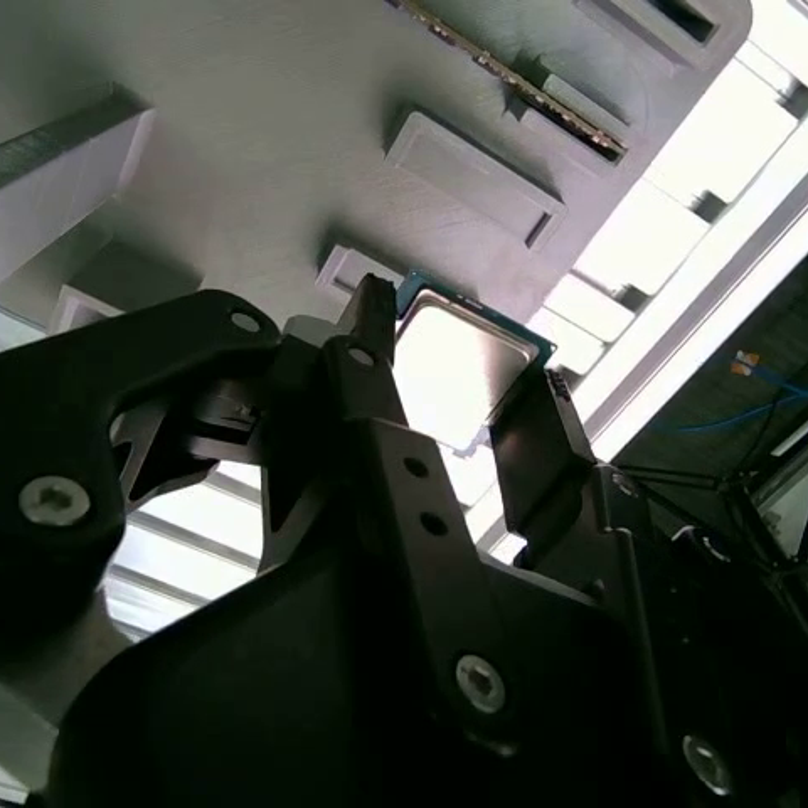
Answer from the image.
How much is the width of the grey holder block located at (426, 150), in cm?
1.5 centimetres

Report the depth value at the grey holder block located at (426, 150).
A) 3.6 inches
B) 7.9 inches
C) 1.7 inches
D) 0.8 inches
B

